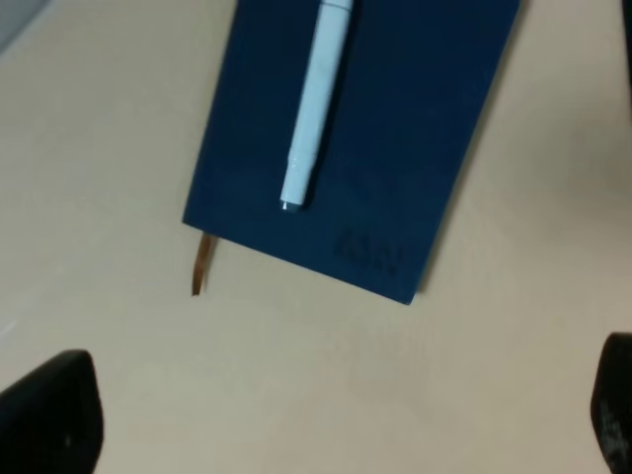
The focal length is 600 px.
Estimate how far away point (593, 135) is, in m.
0.344
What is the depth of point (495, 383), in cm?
37.2
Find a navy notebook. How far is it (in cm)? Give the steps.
Location: (420, 59)
Endpoints: (223, 66), (464, 153)
Apparent span = √((464 − 223)² + (153 − 66)²) = 256 px
True span ≈ 15.6 cm
Distance from the camera = focal length × true span ÷ apparent span = 600 × 15.6 ÷ 256 = 36.6 cm
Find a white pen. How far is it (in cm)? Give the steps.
Location: (332, 24)
Endpoints: (300, 101), (327, 107)
Apparent span = √((327 − 300)² + (107 − 101)²) = 28 px
True span ≈ 1.6 cm
Distance from the camera = focal length × true span ÷ apparent span = 600 × 1.6 ÷ 28 = 34.3 cm
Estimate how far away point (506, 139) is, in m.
0.353
